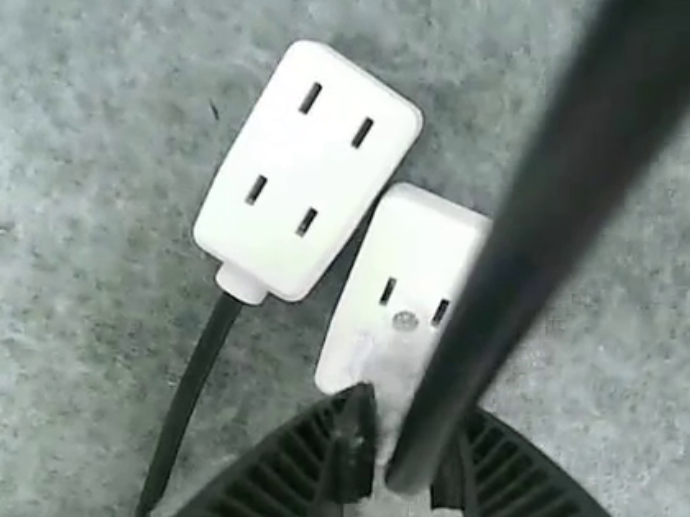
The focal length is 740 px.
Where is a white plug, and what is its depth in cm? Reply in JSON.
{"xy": [326, 137], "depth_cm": 14.9}
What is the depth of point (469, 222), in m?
0.160
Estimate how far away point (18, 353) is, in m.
0.187
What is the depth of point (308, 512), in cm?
10.2
